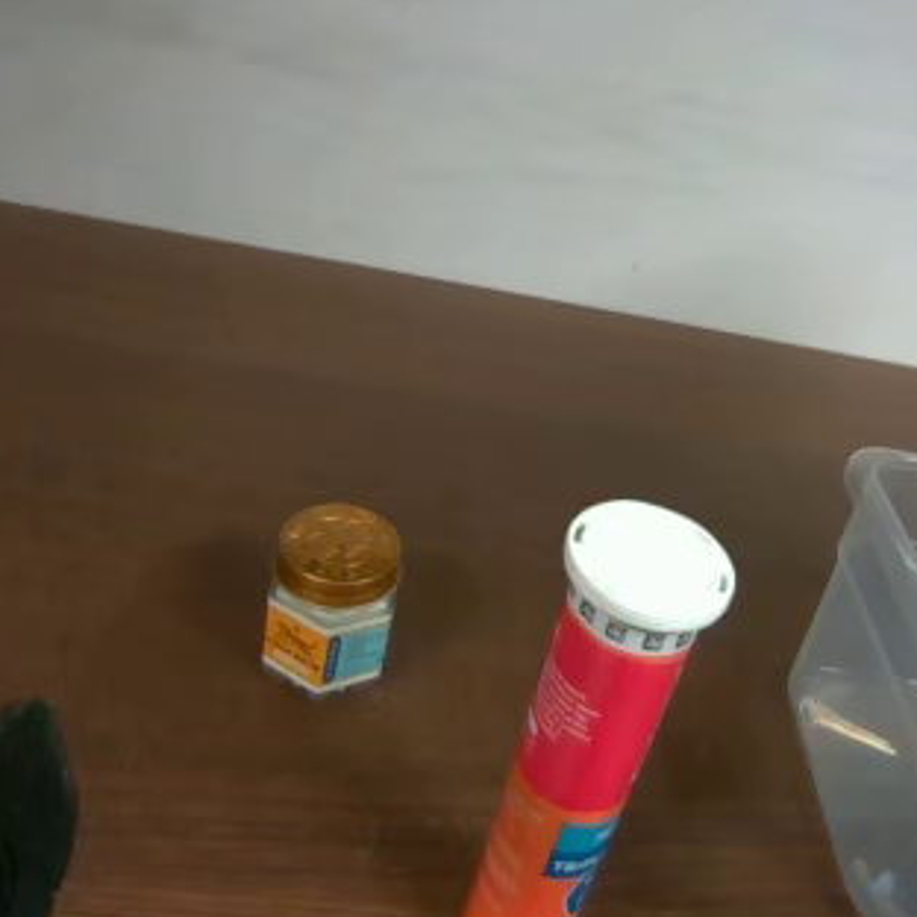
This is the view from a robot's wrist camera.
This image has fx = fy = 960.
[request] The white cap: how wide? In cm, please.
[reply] 3.3 cm
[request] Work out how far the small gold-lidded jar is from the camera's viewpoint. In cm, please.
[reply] 30.0 cm
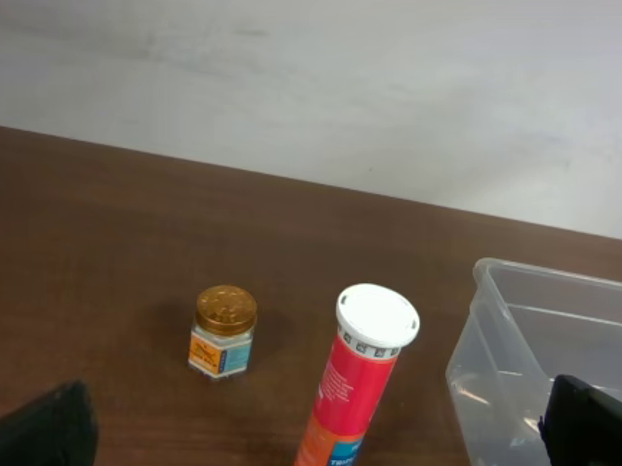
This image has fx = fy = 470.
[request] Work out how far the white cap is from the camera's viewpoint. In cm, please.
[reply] 18.0 cm
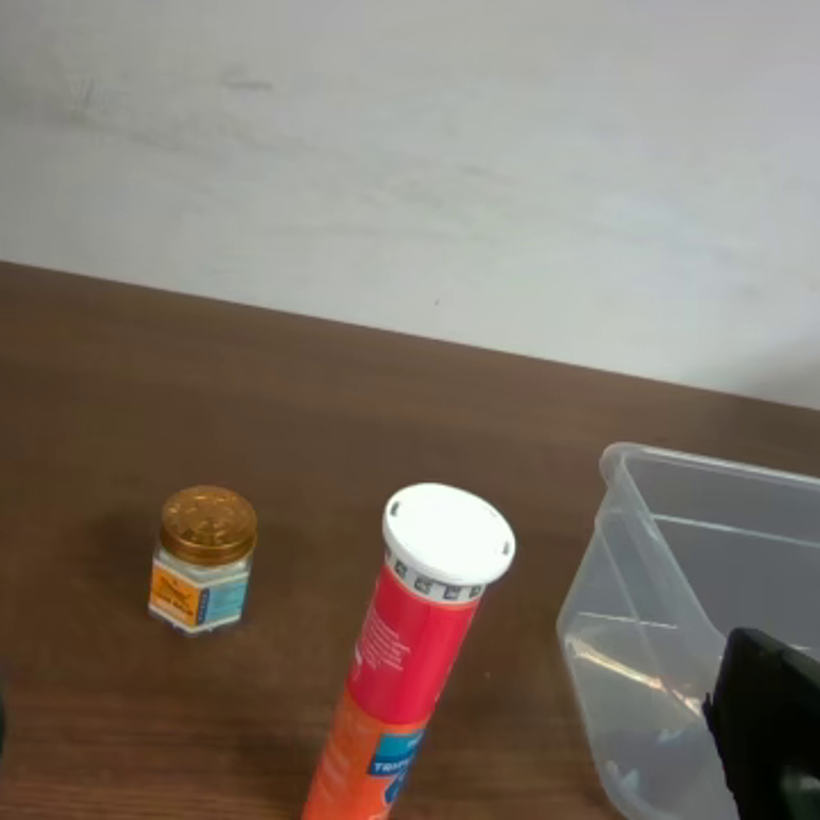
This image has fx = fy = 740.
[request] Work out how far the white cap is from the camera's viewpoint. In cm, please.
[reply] 18.1 cm
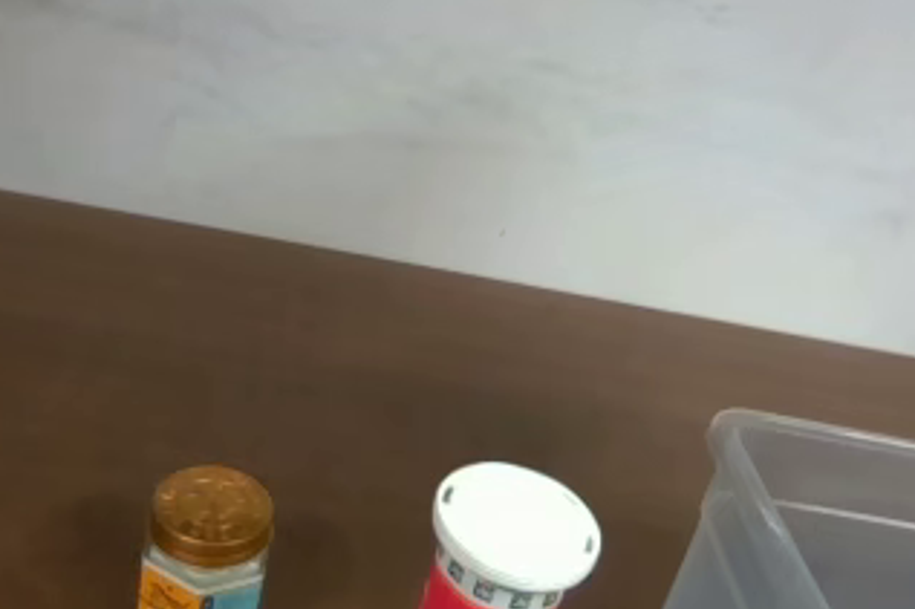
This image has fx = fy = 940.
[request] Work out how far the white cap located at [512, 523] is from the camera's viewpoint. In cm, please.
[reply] 18.3 cm
